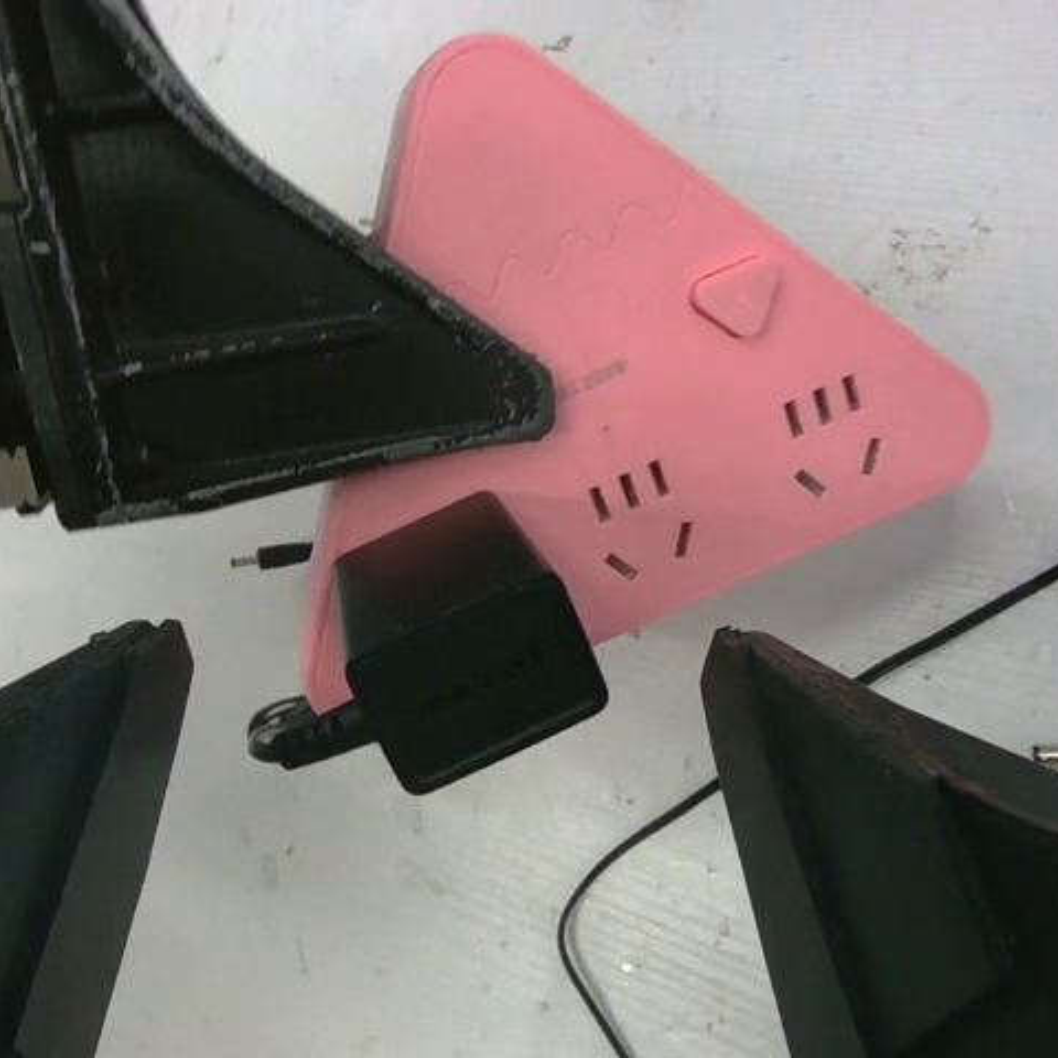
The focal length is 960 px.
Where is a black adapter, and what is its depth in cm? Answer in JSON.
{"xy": [472, 666], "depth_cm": 14.2}
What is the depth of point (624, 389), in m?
0.180
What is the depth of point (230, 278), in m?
0.156
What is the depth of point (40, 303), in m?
0.138
